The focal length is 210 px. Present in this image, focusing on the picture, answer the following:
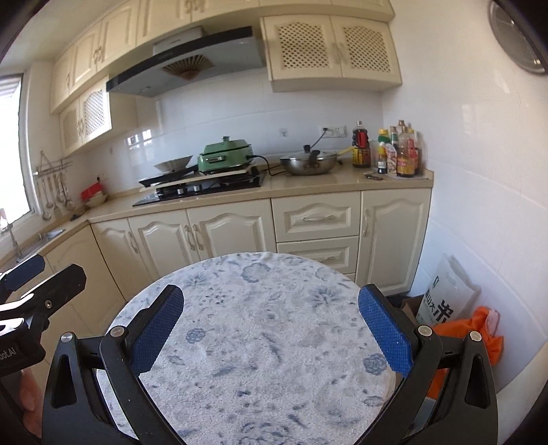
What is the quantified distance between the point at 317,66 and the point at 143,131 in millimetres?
1301

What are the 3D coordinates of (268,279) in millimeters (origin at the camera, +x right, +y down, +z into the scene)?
(0, 125, 474)

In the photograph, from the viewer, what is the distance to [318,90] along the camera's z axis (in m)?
1.157

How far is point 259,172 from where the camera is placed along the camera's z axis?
1.230 m

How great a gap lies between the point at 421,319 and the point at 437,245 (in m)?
0.372

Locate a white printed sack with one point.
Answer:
(445, 298)

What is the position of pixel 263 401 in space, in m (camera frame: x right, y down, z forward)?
(-0.007, 0.239, 0.212)

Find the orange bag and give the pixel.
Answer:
(480, 329)

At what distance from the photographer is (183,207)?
93.1 cm

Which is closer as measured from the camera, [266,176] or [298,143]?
[266,176]

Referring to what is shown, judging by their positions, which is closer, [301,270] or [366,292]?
[366,292]

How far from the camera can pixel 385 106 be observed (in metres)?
1.100

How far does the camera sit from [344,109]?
3.913 feet

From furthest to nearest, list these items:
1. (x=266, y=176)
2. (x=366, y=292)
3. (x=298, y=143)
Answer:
(x=298, y=143) → (x=266, y=176) → (x=366, y=292)

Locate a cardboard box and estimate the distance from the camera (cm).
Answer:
[409, 305], 83.3 cm

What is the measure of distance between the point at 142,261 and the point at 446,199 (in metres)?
1.639

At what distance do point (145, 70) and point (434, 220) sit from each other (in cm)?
165.5

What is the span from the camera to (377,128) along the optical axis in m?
1.215

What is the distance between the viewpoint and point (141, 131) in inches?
51.20

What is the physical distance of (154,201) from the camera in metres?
1.029
